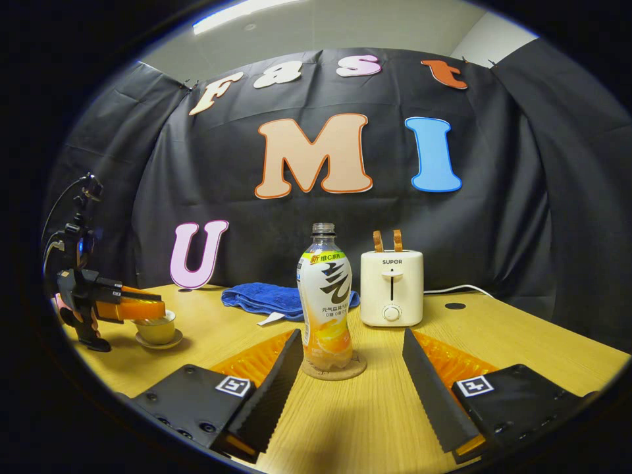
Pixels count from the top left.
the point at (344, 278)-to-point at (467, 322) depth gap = 9.7 cm
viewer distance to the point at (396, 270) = 39.5 cm
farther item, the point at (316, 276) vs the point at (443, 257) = the point at (443, 257)
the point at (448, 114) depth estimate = 59.9 cm
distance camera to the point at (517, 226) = 51.3 cm
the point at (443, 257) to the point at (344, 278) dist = 53.8 cm
